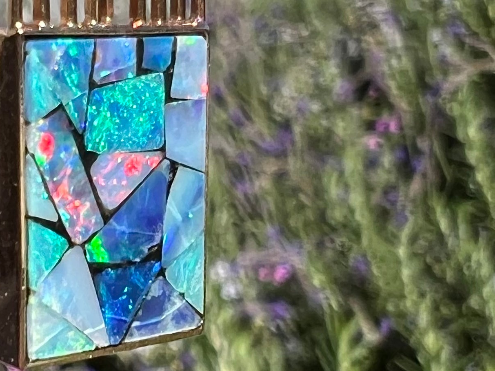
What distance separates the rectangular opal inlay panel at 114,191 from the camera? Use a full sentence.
The distance from the camera to the rectangular opal inlay panel at 114,191 is 9.8 centimeters.

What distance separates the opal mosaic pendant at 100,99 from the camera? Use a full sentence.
The distance from the camera to the opal mosaic pendant at 100,99 is 9.6 centimeters.

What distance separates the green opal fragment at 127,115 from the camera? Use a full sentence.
The distance from the camera to the green opal fragment at 127,115 is 9.8 centimeters.

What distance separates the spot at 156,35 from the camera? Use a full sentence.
The distance from the camera to the spot at 156,35 is 9.9 centimeters.

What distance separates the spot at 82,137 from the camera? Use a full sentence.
The distance from the camera to the spot at 82,137 is 9.6 centimeters.

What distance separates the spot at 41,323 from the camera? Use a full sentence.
The distance from the camera to the spot at 41,323 is 9.6 centimeters.

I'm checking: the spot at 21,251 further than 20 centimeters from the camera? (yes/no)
No.

